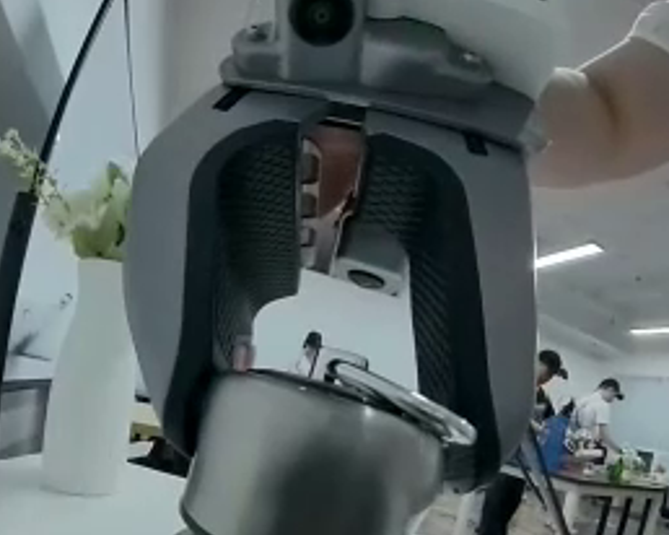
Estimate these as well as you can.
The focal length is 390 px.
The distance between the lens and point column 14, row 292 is 20in.
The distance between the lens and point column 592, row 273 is 189in.
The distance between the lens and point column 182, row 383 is 3in.
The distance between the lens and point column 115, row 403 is 13in.
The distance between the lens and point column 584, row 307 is 207in.
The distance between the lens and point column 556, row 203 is 166in.
